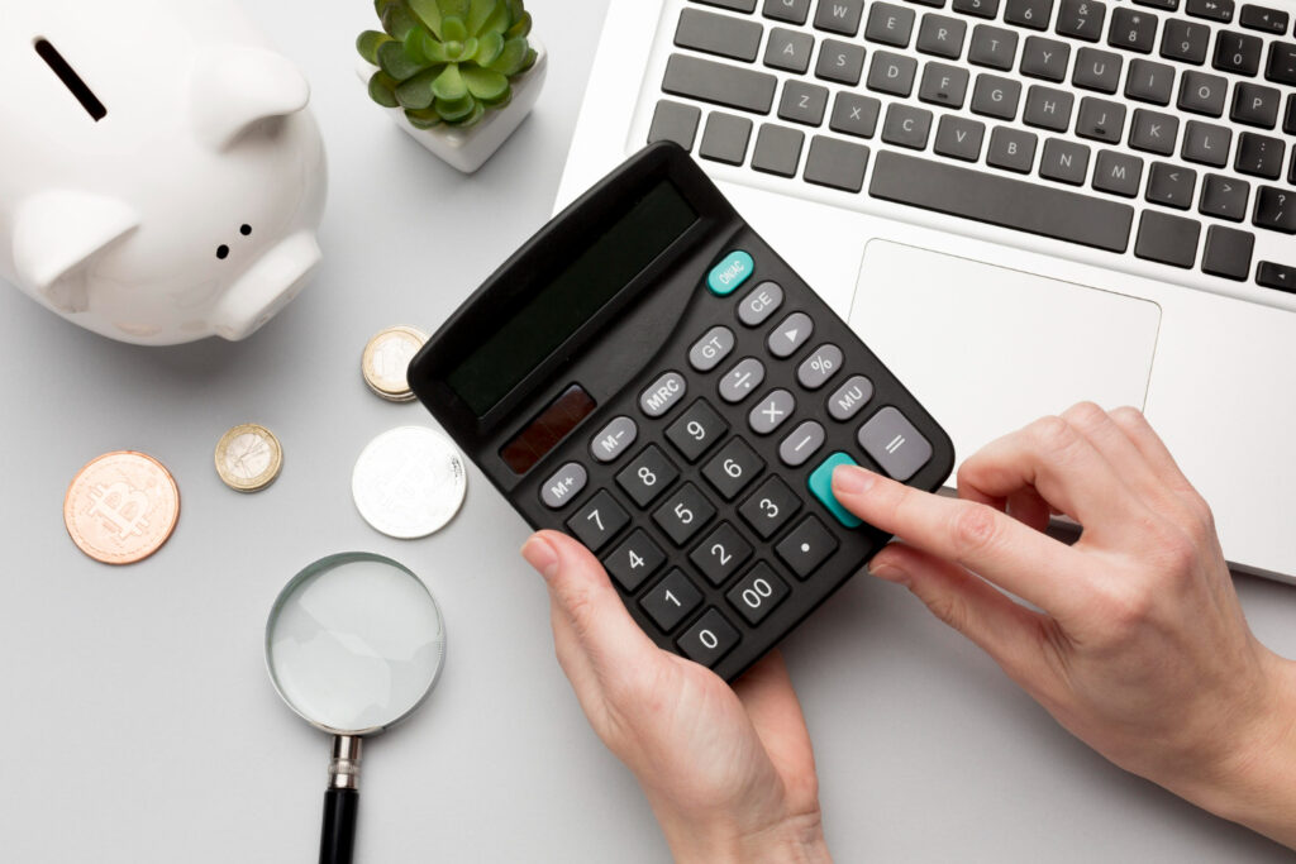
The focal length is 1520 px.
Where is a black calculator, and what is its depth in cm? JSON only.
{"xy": [679, 411], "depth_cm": 48.4}
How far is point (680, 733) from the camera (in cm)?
46.3
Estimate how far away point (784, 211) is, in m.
0.518
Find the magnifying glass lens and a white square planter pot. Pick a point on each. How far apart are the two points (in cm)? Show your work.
Magnifying glass lens: at (355, 643), depth ~ 53.2 cm
White square planter pot: at (485, 128), depth ~ 52.6 cm
Gap in the image plane ~ 18.5 cm
Depth gap = 53.2 - 52.6 = 0.6 cm
Straight-line distance = sqrt(gap in the image plane**2 + depth gap**2) = sqrt(18.5**2 + 0.6**2) = 18.5 cm
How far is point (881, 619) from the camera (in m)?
0.537
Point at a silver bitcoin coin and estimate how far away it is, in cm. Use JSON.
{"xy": [409, 482], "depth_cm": 53.9}
